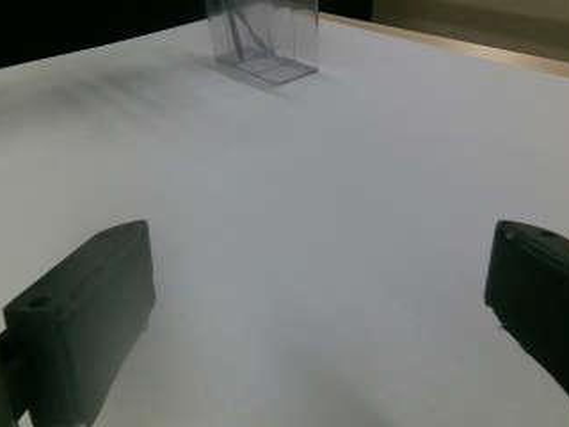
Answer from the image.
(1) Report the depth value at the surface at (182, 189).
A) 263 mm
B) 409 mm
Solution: A
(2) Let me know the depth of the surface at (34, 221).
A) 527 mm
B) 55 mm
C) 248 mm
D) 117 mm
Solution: C
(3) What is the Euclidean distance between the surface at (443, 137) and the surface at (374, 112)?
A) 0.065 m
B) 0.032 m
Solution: A
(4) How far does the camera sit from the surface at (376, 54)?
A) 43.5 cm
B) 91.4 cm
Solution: A
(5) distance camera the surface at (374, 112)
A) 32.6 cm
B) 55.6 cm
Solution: A
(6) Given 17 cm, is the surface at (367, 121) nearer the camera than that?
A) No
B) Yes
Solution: A
